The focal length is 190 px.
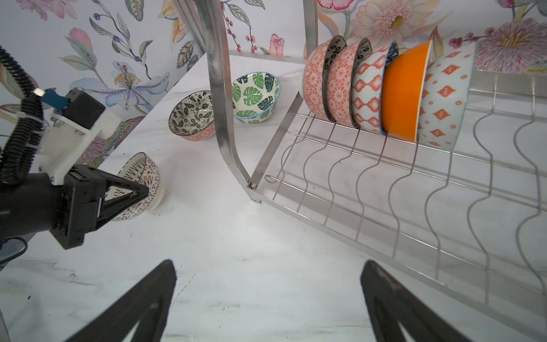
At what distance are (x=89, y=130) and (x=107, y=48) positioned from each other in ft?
1.315

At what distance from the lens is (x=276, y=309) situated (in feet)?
0.801

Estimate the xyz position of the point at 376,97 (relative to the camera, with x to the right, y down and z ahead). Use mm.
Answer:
(133, -75, 231)

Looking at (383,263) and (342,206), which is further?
(342,206)

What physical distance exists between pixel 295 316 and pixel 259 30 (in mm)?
593

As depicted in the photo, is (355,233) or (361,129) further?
(361,129)

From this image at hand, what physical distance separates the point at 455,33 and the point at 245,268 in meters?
0.517

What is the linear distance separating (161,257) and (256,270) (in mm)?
164

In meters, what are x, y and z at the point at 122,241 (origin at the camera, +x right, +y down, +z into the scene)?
(-0.263, 0.131, 0.347)

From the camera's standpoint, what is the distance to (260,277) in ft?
0.874

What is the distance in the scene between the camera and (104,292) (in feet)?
1.010

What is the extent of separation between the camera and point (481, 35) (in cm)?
32.6

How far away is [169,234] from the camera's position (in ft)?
1.089

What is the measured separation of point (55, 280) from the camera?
339 mm

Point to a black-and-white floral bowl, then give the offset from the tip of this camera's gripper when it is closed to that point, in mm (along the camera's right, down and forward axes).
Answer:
[193,118], offset (-171, -147, 344)

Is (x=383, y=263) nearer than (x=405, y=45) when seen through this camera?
Yes

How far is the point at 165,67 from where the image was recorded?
0.587 meters

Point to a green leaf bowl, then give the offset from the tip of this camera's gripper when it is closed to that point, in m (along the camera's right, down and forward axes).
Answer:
(255, 96), offset (-0.027, -0.194, 0.342)

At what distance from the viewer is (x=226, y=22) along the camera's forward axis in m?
0.558
